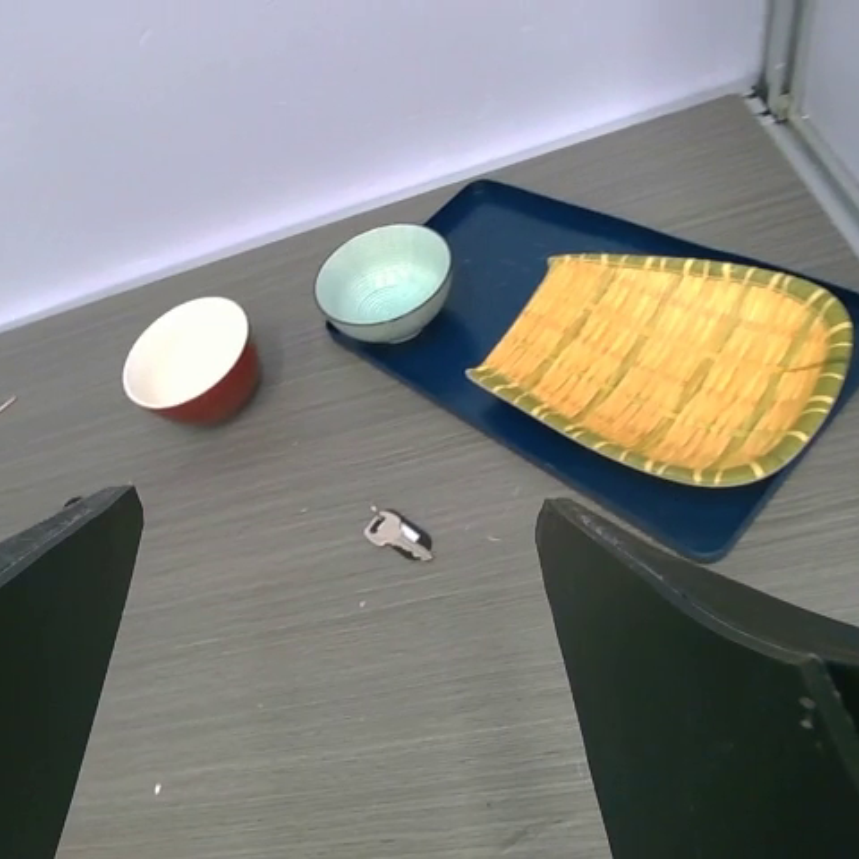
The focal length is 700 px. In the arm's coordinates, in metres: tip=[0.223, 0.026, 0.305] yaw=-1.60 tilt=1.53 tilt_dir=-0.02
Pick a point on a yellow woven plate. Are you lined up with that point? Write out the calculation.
Yellow woven plate: at (695, 371)
Where the gripper would land if it went straight down: (541, 780)
Offset right in the image ≈ 0.140 m
Offset up in the image ≈ 0.233 m
Image right, in the arm's axes = (cos(yaw), sin(yaw)) = (cos(-1.60), sin(-1.60)) = (-0.029, -1.000)
Image up, in the arm's axes = (-sin(yaw), cos(yaw)) = (1.000, -0.029)
Move = offset right × image right + offset up × image up = 0.140 × (-0.029, -1.000) + 0.233 × (1.000, -0.029) = (0.229, -0.147) m
New position = tip + move = (0.223, 0.026) + (0.229, -0.147) = (0.452, -0.121) m
Length of the move = √(0.229² + (-0.147)²) = 0.272 m
Lined up (within 0.02 m)? 0.272 ≥ 0.02, so no
